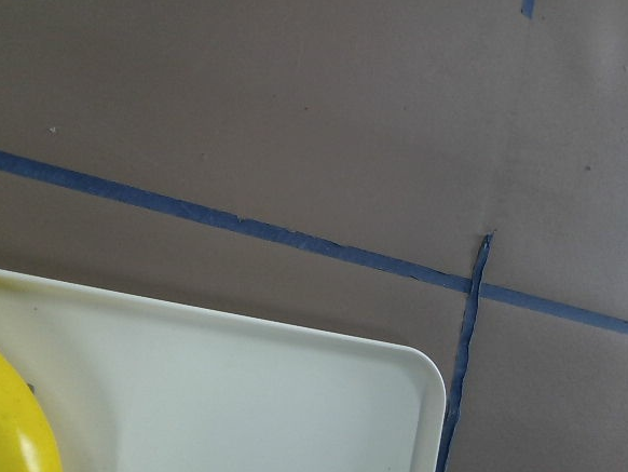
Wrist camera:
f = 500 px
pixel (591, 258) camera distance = 0.38 metres
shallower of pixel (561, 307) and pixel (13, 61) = pixel (13, 61)
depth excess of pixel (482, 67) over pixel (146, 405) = 0.08 metres
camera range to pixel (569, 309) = 0.37 metres
